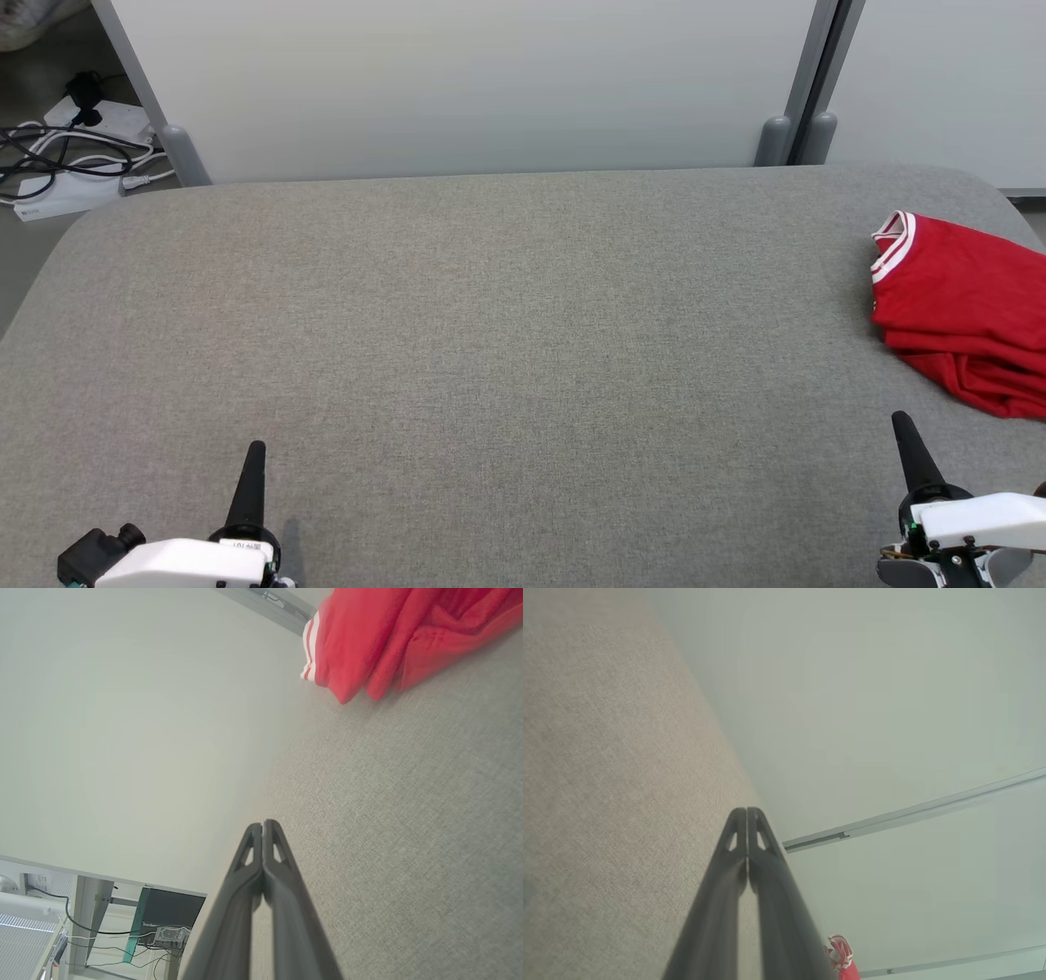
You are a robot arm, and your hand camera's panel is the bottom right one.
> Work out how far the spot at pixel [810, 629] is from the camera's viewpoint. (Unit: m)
0.607 meters.
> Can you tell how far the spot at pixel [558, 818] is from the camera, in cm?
13.7 centimeters.
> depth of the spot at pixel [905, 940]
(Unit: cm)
120.4 centimeters.
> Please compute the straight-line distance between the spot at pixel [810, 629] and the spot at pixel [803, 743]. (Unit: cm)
28.6 centimeters.
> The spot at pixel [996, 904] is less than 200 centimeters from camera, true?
Yes.
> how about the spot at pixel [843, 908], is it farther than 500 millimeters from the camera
Yes.
